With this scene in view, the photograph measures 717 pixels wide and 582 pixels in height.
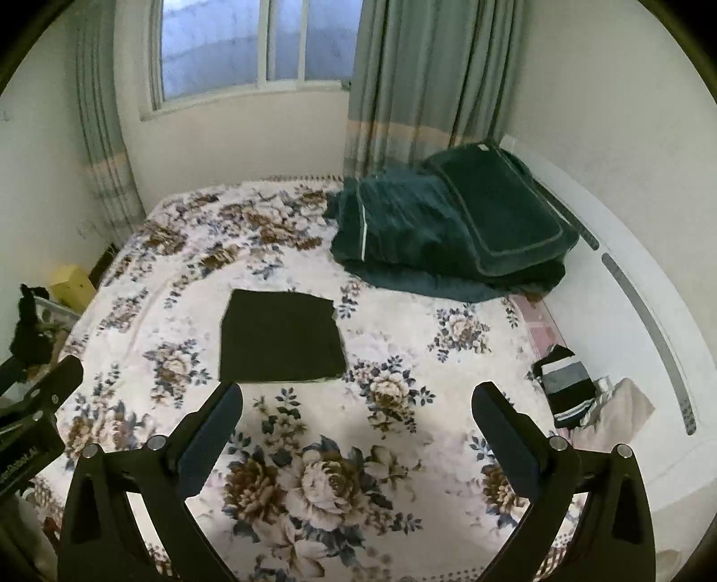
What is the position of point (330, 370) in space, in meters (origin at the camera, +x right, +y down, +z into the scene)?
(-0.070, 0.178, 0.710)

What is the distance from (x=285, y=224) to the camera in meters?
1.10

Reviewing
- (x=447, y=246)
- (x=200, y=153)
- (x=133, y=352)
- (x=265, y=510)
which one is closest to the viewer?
(x=265, y=510)

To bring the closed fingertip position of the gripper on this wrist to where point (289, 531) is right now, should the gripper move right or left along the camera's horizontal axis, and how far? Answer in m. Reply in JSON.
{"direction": "left", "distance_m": 0.149}

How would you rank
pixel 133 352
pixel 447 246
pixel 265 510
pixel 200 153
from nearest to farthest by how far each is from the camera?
1. pixel 265 510
2. pixel 133 352
3. pixel 447 246
4. pixel 200 153

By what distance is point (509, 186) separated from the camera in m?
0.87

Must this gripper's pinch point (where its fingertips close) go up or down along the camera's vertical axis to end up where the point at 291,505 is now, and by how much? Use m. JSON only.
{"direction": "down", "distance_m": 0.409}

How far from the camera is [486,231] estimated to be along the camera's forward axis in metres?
0.85

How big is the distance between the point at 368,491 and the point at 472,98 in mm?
1793

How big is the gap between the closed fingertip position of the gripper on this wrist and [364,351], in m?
0.65

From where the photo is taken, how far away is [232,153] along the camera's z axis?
1412 mm

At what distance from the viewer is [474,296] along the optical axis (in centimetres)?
95.5

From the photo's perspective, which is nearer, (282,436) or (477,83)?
(282,436)

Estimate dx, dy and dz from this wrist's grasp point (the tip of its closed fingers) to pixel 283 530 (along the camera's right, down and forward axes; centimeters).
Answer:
(-16.0, 45.6, 29.9)

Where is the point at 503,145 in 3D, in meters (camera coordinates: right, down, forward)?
(0.724, -0.783, 1.060)

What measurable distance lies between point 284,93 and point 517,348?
5.617 feet

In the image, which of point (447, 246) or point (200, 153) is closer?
point (447, 246)

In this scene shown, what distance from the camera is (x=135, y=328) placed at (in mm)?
687

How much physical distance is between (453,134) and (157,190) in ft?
6.62

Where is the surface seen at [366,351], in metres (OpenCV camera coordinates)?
(0.025, 0.135, 0.772)

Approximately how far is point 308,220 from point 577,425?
1307 millimetres

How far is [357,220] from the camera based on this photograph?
92.9cm

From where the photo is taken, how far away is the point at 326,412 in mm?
638

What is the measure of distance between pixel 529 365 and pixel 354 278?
2.262 feet

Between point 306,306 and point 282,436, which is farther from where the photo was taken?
point 306,306

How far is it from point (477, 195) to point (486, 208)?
0.227 feet

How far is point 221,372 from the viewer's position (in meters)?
0.65
